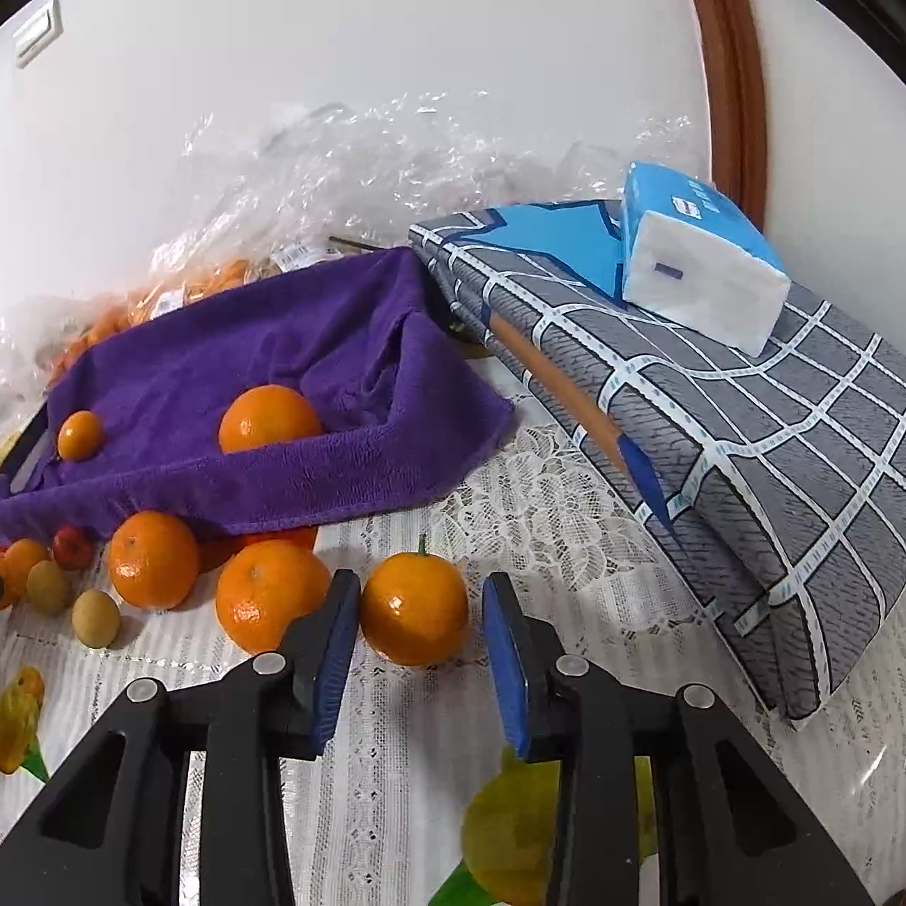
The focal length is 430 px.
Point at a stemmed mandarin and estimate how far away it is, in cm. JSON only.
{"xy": [414, 608], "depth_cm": 10.1}
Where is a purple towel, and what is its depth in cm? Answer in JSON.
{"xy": [249, 363], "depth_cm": 25.9}
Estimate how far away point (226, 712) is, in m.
0.062
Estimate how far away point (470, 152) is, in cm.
32.2
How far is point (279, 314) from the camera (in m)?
0.298
